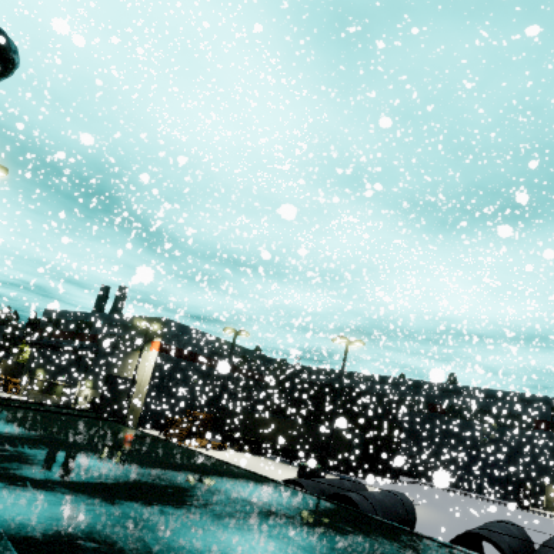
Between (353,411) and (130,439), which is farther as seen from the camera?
(353,411)

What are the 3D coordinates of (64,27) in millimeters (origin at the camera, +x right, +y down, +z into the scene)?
(-2123, -2507, 5057)

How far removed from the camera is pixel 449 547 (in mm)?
2054

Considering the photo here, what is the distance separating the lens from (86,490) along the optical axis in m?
1.91

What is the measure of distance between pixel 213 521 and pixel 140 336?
4907cm

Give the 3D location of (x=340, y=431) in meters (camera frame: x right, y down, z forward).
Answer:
(5.69, 13.73, 38.94)

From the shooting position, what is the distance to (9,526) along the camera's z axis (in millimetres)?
1334

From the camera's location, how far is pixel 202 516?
1826 mm

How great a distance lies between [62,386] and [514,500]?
49999 mm

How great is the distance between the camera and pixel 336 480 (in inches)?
314

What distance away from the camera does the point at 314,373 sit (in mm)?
60071

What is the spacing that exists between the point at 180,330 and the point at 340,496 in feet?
142

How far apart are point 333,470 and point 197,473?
42.9 metres

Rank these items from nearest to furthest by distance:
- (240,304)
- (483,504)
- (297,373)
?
(240,304)
(483,504)
(297,373)

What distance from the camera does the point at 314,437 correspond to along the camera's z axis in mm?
40148

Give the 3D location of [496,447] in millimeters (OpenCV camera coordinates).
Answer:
(22887, 17854, 44561)

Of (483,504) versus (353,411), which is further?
(353,411)

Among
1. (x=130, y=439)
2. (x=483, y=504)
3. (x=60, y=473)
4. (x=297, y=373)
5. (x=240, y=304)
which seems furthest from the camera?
(x=297, y=373)

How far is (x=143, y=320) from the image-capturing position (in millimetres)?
44632

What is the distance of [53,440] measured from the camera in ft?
10.2

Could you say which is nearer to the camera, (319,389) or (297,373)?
(319,389)

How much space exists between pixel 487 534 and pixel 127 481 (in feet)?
16.8

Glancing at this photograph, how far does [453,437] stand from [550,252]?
1869 inches
